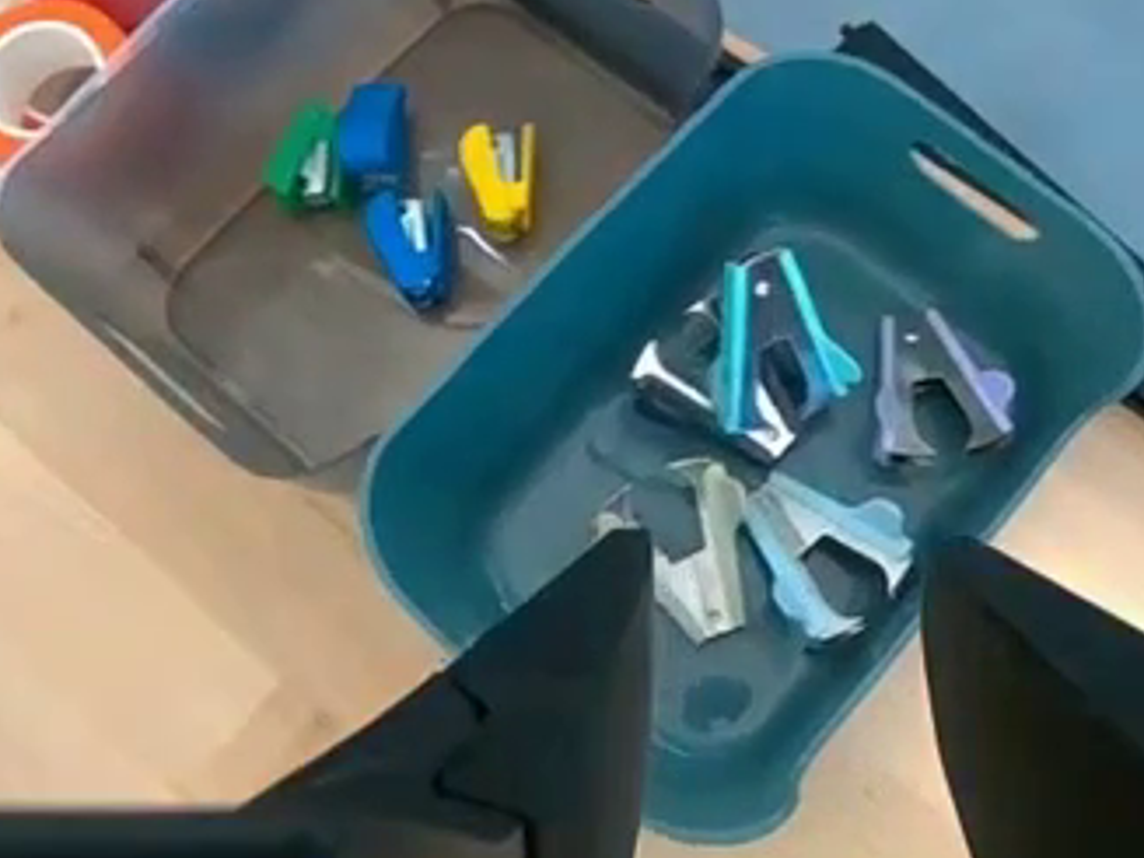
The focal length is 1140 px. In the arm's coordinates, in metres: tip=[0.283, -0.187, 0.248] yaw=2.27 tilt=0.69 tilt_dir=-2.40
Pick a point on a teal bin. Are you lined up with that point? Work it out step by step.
Teal bin: at (816, 166)
Spot straight below the gripper: (758, 717)
Offset right in the picture ≈ 0.022 m
Offset up in the picture ≈ 0.172 m
Picture right, in the arm's axes = (cos(yaw), sin(yaw)) = (cos(2.27), sin(2.27)) = (-0.644, 0.765)
Picture up, in the arm's axes = (-sin(yaw), cos(yaw)) = (-0.765, -0.644)
Move = offset right × picture right + offset up × picture up = 0.022 × (-0.644, 0.765) + 0.172 × (-0.765, -0.644) = (-0.146, -0.094) m
Target = tip + move = (0.283, -0.187) + (-0.146, -0.094) = (0.137, -0.281) m
Length of the move = √((-0.146)² + (-0.094)²) = 0.174 m
Lined up (within 0.02 m)? 0.174 ≥ 0.02, so no
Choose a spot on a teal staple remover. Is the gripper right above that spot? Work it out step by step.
Teal staple remover: at (785, 358)
Spot straight below the gripper: (758, 717)
Offset right in the picture ≈ 0.012 m
Offset up in the picture ≈ 0.113 m
Picture right, in the arm's axes = (cos(yaw), sin(yaw)) = (cos(2.27), sin(2.27)) = (-0.644, 0.765)
Picture up, in the arm's axes = (-sin(yaw), cos(yaw)) = (-0.765, -0.644)
Move = offset right × picture right + offset up × picture up = 0.012 × (-0.644, 0.765) + 0.113 × (-0.765, -0.644) = (-0.094, -0.064) m
Target = tip + move = (0.283, -0.187) + (-0.094, -0.064) = (0.189, -0.251) m
Length of the move = √((-0.094)² + (-0.064)²) = 0.114 m
Lined up (within 0.02 m)? 0.114 ≥ 0.02, so no
